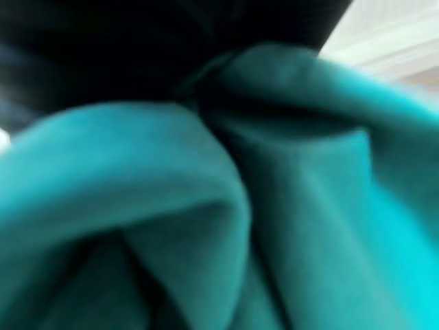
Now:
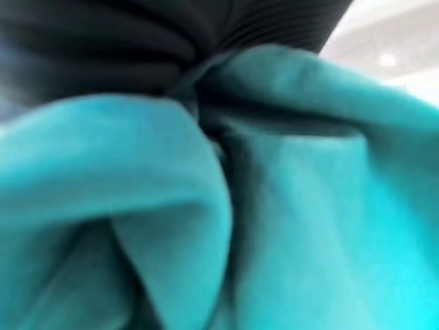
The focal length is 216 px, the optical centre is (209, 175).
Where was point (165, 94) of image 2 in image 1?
on the gripper
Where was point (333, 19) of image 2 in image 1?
on the gripper
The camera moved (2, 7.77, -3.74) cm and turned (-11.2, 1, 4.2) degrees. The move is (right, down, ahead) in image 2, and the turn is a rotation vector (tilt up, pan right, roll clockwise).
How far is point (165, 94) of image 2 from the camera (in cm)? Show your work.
Same point in image 1: it moves with the camera, so can't triangulate
Estimated depth ≈ 6.6 cm
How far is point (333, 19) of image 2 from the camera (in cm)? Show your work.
Same point in image 1: it moves with the camera, so can't triangulate
Estimated depth ≈ 7.4 cm
